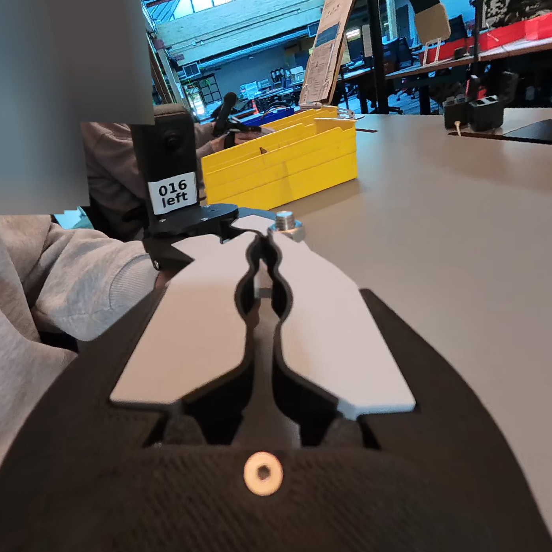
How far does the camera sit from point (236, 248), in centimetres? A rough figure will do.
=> Close to 11 centimetres.
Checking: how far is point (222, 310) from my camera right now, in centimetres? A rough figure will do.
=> 9 centimetres or so.
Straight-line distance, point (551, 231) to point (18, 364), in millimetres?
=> 489 millimetres
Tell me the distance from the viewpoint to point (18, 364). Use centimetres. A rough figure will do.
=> Estimated at 25 centimetres.
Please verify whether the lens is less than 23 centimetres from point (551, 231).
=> No.
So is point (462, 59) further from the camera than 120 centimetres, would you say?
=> Yes.
